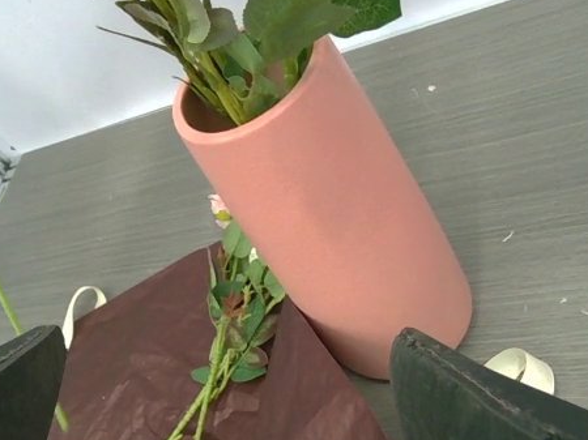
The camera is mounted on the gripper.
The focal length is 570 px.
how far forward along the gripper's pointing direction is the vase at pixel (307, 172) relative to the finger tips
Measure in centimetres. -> 13.2
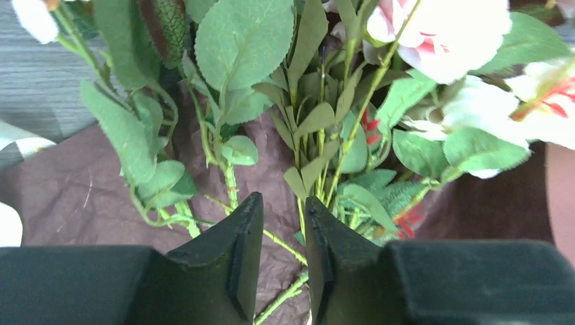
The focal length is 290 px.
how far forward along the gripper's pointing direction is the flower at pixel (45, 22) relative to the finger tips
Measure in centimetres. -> 1.3
